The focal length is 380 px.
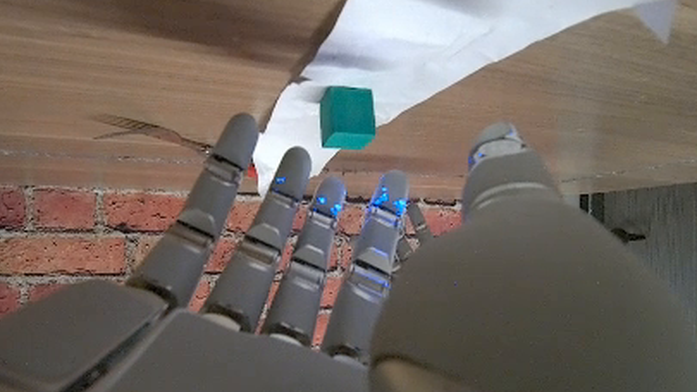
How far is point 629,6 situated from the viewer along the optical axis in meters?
0.162

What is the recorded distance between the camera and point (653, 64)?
0.215 m

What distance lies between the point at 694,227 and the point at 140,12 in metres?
1.996

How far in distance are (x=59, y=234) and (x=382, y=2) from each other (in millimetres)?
647

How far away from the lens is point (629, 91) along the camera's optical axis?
252mm

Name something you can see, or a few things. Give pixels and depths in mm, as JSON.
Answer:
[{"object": "small green block", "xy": [346, 114], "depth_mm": 224}]

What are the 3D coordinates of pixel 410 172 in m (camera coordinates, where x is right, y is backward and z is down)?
(0.080, -0.521, -0.025)

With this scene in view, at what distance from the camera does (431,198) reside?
31.73 inches

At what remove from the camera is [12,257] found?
54.3 centimetres

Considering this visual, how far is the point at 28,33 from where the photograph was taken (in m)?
0.159

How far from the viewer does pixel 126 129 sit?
0.950 ft

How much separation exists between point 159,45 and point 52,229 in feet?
1.848

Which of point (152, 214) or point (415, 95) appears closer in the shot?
point (415, 95)

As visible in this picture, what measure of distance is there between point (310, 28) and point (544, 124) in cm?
22.4

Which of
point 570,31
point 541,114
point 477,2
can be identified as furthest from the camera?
point 541,114

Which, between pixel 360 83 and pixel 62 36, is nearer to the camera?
pixel 62 36

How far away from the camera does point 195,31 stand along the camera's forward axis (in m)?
0.165

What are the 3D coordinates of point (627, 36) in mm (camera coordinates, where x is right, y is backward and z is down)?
(120, -187, -62)
